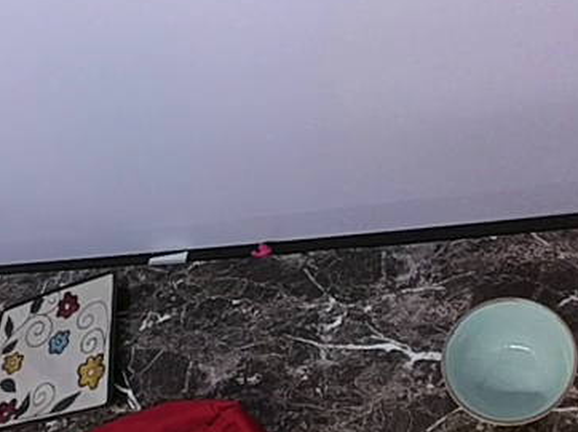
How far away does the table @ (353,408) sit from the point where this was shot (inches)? approximately 20.1 in
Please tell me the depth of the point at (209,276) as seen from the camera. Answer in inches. approximately 27.0 in
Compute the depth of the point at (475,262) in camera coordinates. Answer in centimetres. approximately 58.1 cm
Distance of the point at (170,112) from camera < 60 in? yes
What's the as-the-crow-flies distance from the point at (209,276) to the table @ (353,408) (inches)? approximately 10.5 in
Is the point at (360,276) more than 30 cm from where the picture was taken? yes
